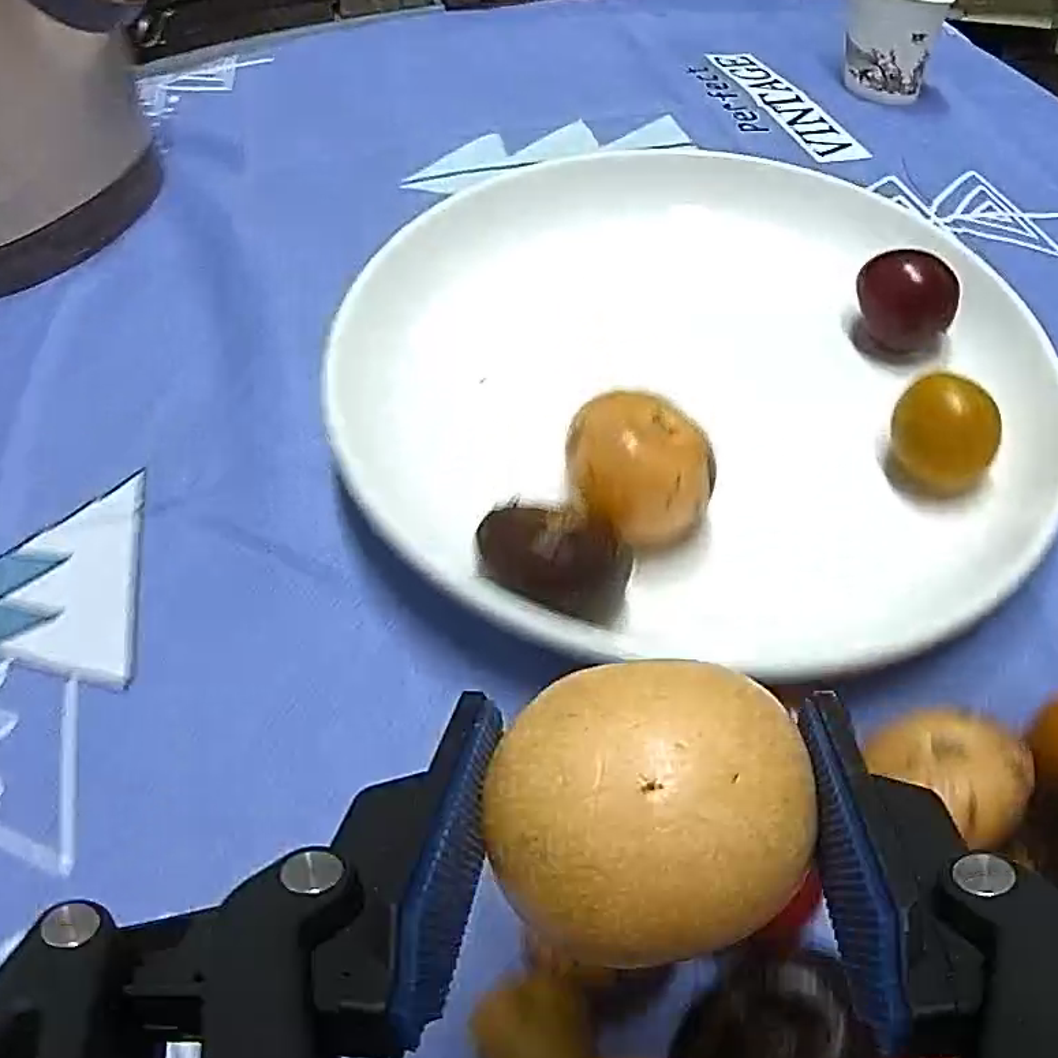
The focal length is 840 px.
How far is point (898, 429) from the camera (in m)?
0.264
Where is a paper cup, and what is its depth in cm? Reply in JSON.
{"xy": [893, 11], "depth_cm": 44.8}
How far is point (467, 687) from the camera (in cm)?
23.0
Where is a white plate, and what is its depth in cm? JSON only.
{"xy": [696, 276], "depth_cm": 34.5}
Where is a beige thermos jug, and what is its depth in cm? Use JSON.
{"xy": [51, 153], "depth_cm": 32.2}
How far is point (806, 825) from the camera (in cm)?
10.0
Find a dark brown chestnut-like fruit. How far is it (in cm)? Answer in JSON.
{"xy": [567, 560], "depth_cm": 21.1}
